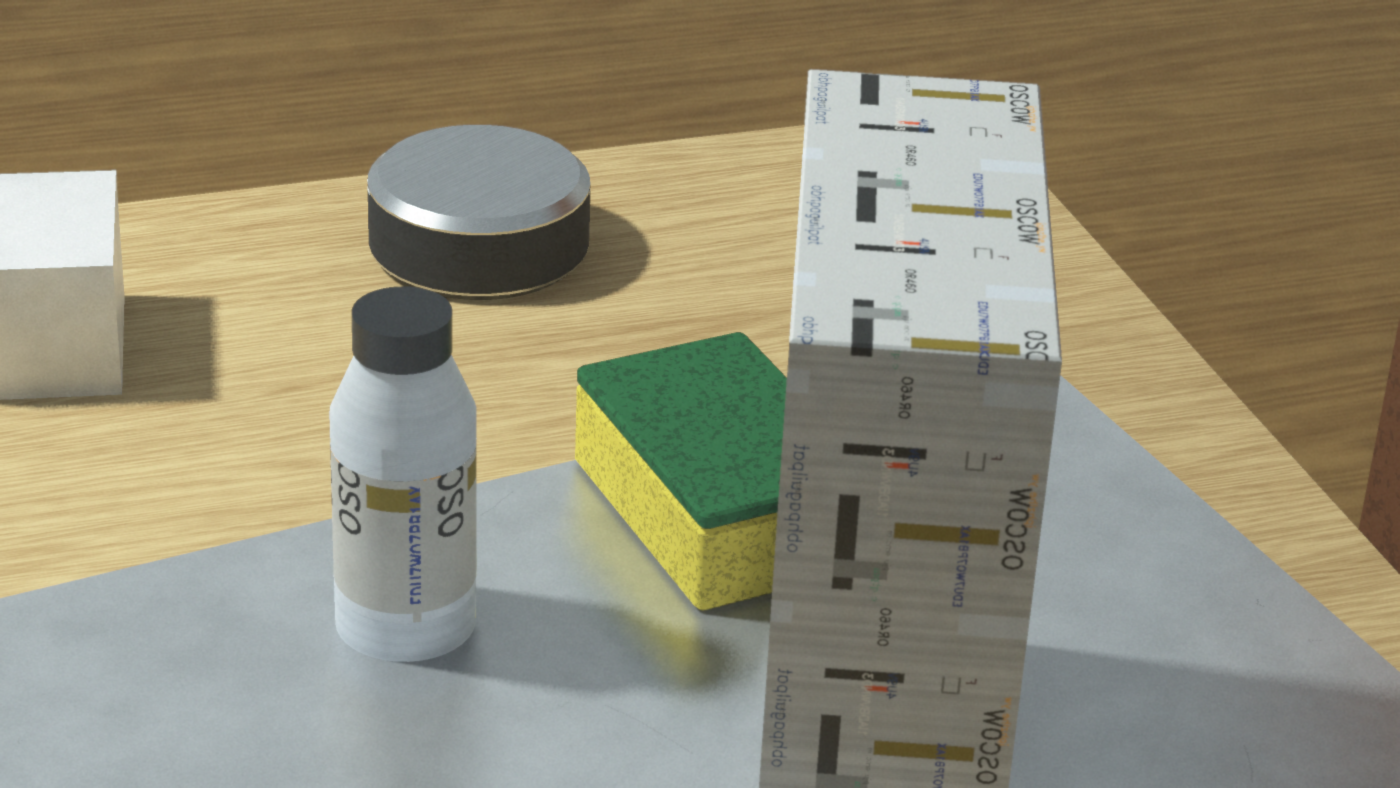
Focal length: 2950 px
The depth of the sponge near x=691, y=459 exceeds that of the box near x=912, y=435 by 229 mm.
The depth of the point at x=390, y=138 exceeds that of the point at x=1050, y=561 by 2133 mm.
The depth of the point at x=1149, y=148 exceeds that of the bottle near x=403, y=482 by 2286 mm.
